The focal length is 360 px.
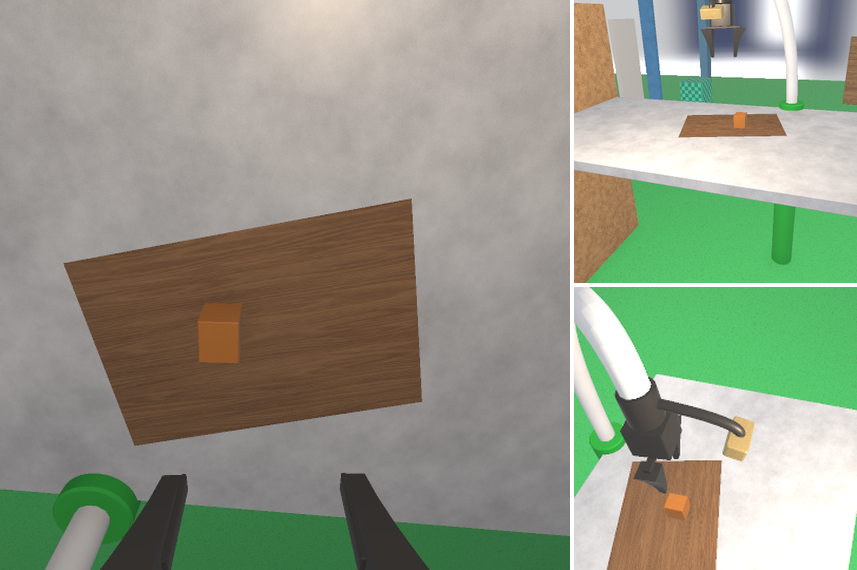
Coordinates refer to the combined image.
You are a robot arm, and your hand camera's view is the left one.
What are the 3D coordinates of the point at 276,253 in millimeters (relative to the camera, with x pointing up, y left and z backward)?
(28, 9, -326)

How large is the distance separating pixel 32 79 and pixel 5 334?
0.230 metres

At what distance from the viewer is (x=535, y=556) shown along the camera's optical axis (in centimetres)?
156.3

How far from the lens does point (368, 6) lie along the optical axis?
268 millimetres

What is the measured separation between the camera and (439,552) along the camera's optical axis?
5.029 ft

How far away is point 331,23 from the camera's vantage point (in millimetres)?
270

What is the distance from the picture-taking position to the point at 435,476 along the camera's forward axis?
16.71 inches

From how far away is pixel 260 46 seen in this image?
0.894ft

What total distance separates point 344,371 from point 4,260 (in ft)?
1.105

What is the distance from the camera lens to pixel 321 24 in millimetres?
270

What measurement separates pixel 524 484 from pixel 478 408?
5.04 inches

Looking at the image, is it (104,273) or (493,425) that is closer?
(104,273)

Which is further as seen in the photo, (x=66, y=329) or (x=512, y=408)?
(x=512, y=408)

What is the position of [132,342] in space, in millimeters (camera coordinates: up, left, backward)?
(-56, 150, -349)

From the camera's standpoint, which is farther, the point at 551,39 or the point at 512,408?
the point at 512,408

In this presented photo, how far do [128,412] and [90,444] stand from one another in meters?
0.063

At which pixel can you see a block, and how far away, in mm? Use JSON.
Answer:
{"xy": [220, 332], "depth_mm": 304}

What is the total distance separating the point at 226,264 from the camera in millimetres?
327
